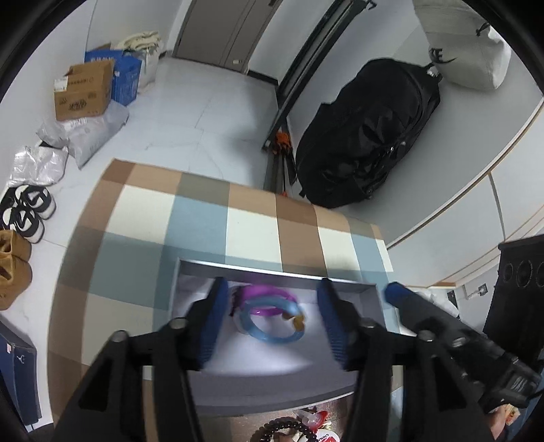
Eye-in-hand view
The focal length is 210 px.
From where the camera stands, is the surface at (441, 239) or the grey tray at (279, 276) closer?
a) the surface at (441, 239) b) the grey tray at (279, 276)
Answer: b
Need depth of the surface at (357, 122) from the camera.
a) 376 mm b) 228 mm c) 618 mm d) 1016 mm
Answer: a
Tell me the distance from the viewpoint to the surface at (166, 137).
a) 845 mm b) 1813 mm
Answer: a
Is the surface at (284, 391) nearer the camera than the surface at (384, 312) is?
a) No b) Yes
Answer: b
Checking: how far is the surface at (296, 378) from my camera right now?
a) 261 mm b) 162 mm
Answer: b
Say how far the grey tray at (279, 276) is from the surface at (284, 391).
a) 281 mm b) 113 mm c) 178 mm d) 71 mm
Answer: b
How far is the surface at (227, 204) from where the picture was taken?
a) 244 mm b) 898 mm c) 468 mm d) 127 mm
Answer: a
Straight-line distance, the surface at (227, 204) to the surface at (296, 378)?
a) 118 mm b) 354 mm c) 204 mm d) 68 mm
Answer: c
